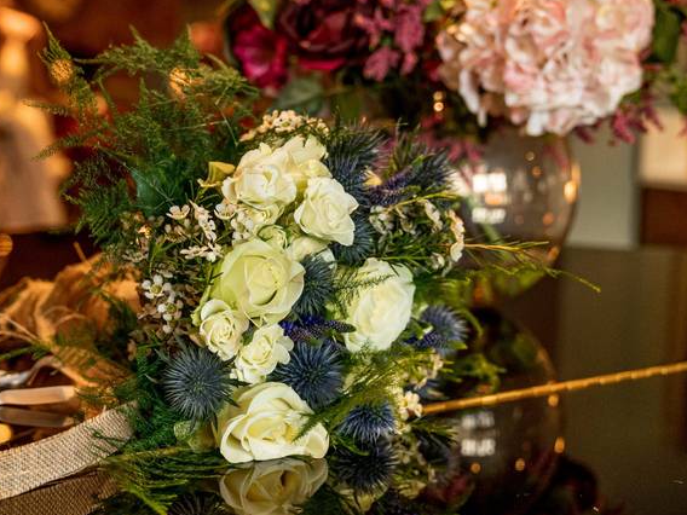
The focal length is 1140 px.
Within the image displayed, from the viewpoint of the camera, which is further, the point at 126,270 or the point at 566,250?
the point at 566,250

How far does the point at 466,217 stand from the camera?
1.17 metres

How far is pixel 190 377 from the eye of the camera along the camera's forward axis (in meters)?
0.67

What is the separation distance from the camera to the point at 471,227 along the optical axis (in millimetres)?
1176

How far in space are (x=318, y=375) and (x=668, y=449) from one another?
11.3 inches

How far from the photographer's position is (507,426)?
878mm

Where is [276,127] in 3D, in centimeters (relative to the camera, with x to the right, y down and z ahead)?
(-4, -8, 74)

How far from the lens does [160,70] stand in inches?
29.5

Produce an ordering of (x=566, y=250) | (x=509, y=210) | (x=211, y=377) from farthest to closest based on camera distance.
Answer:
(x=566, y=250)
(x=509, y=210)
(x=211, y=377)

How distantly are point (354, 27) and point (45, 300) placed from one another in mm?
386

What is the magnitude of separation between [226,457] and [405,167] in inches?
9.0

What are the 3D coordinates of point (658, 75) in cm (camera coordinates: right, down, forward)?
(32, -19, 118)

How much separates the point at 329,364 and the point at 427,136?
1.65 feet

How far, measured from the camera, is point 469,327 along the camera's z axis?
47.0 inches

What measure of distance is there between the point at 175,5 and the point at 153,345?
7604mm

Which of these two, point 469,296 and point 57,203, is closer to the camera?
point 469,296

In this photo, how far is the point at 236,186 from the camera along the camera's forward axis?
68 centimetres

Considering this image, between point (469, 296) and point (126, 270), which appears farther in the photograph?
point (469, 296)

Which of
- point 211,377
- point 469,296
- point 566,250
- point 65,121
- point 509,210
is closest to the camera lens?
point 211,377

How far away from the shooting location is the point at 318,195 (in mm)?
689

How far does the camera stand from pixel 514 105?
3.55 ft

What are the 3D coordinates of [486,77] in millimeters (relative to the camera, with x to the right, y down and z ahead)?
(132, -166, 1063)

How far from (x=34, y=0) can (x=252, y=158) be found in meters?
7.22
